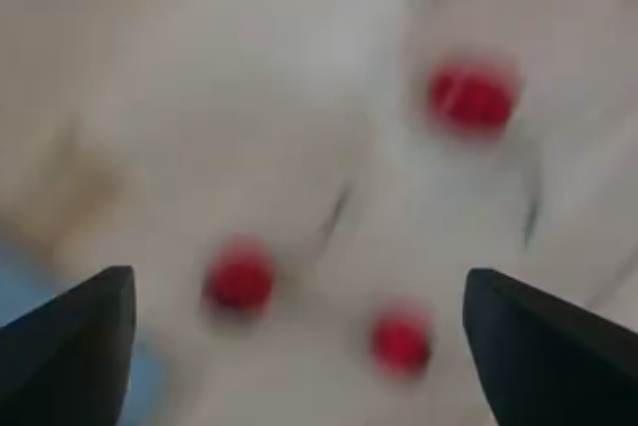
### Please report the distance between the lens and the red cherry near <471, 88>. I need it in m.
Around 0.176 m.

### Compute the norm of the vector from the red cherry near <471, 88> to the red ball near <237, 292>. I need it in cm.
The distance is about 8.8 cm.

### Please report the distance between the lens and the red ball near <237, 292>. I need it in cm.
It's 18.7 cm away.

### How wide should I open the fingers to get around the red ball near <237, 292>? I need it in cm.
About 1.9 cm, judging by the image.

